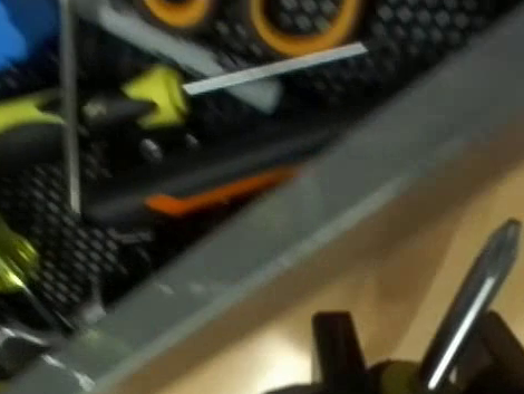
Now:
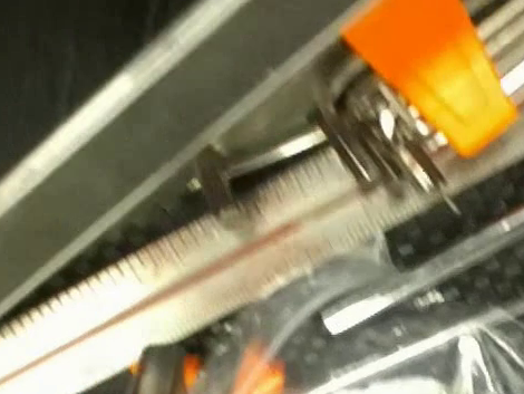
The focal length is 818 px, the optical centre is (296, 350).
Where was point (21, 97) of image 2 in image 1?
out of view
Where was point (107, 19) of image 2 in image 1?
out of view
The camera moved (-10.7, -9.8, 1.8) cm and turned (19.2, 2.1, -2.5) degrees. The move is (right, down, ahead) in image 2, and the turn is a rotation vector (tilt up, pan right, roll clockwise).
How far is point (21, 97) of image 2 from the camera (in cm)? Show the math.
In image 1: out of view, so can't triangulate
Depth by eye ≈ 103.9 cm
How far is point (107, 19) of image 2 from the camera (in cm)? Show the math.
In image 1: out of view, so can't triangulate
Depth by eye ≈ 100.0 cm
